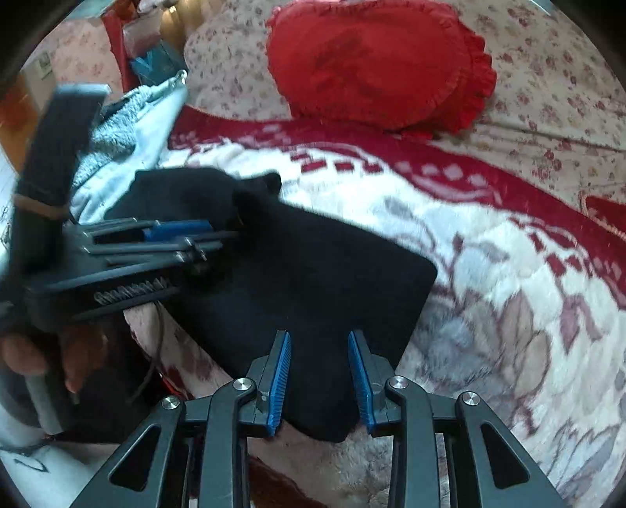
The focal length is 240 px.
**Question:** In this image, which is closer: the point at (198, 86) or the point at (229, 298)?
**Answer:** The point at (229, 298)

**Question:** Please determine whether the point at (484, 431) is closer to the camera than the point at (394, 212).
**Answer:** Yes

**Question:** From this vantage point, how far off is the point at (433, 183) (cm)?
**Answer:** 20.9 centimetres

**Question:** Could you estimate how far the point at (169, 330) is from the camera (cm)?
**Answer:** 19.8 centimetres

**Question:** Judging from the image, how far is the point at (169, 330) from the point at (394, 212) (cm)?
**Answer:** 23.2 centimetres

